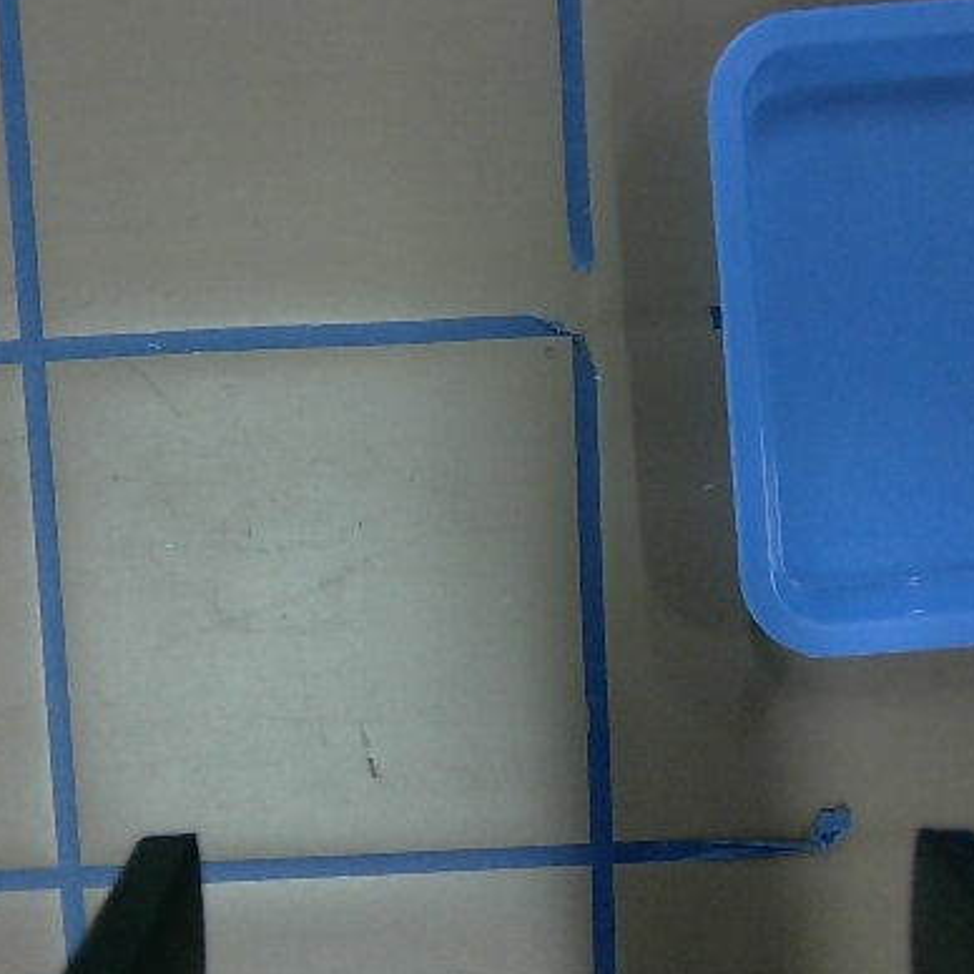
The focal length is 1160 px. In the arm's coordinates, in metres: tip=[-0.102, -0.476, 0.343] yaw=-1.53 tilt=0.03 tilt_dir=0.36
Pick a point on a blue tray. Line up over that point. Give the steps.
Blue tray: at (972, 189)
Spot straight below the gripper: (510, 494)
Offset right in the picture ≈ 0.199 m
Offset up in the picture ≈ 0.130 m
Picture right, in the arm's axes = (cos(yaw), sin(yaw)) = (cos(-1.53), sin(-1.53)) = (0.041, -0.999)
Picture up, in the arm's axes = (-sin(yaw), cos(yaw)) = (0.999, 0.041)
Move = offset right × picture right + offset up × picture up = 0.199 × (0.041, -0.999) + 0.130 × (0.999, 0.041) = (0.138, -0.193) m
New position = tip + move = (-0.102, -0.476) + (0.138, -0.193) = (0.036, -0.669) m
Distance to move = √(0.138² + (-0.193)²) = 0.237 m
Lined up already (within 0.02 m)? 0.237 ≥ 0.02, so no
